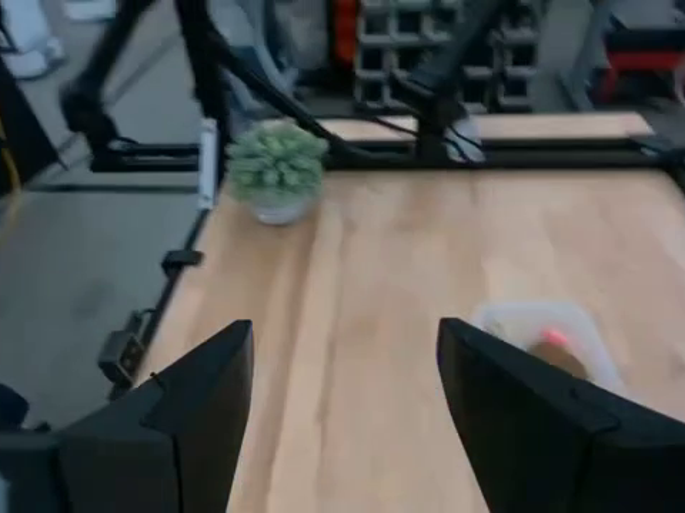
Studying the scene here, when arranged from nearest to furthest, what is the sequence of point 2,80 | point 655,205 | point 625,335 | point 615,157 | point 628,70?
1. point 625,335
2. point 655,205
3. point 615,157
4. point 2,80
5. point 628,70

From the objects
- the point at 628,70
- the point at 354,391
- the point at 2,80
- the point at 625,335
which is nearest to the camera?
the point at 354,391

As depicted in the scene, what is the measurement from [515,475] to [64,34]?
4.14 meters

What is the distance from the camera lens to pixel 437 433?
18.36 inches

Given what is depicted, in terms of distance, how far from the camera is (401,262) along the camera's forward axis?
0.64m

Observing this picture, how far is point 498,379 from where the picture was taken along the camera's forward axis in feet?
0.26

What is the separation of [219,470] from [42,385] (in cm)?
162.6

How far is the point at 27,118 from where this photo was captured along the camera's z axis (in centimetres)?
198.9

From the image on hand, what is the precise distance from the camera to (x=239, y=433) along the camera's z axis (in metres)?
0.09

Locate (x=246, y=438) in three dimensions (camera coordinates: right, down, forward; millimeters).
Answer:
(-100, 187, 464)

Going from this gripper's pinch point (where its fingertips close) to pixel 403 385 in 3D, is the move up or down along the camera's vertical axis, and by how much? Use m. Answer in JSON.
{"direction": "down", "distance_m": 0.120}

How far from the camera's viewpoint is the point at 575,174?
766 mm

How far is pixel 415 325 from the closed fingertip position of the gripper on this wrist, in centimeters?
46.5

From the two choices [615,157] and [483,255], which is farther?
[615,157]

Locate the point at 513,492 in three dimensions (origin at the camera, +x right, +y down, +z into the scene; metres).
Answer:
(0.028, 0.039, 0.078)

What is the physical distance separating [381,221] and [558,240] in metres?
0.24

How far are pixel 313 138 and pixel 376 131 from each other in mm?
235

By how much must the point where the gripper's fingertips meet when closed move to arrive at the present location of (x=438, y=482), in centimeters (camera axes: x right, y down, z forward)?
(8.7, 19.0, 32.4)

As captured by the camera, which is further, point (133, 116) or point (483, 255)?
point (133, 116)

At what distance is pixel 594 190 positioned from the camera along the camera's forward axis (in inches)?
29.01

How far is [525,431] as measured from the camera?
0.07m

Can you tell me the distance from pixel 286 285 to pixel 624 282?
0.42 m

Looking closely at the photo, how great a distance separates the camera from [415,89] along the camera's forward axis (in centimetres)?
67.8

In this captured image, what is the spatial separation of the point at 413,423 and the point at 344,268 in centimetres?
23.0

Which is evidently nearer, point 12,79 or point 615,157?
point 615,157

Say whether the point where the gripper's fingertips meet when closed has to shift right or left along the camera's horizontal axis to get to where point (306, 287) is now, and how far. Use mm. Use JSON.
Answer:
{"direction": "left", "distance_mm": 50}

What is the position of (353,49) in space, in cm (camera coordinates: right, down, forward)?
(4.5, -99.1, 221.8)
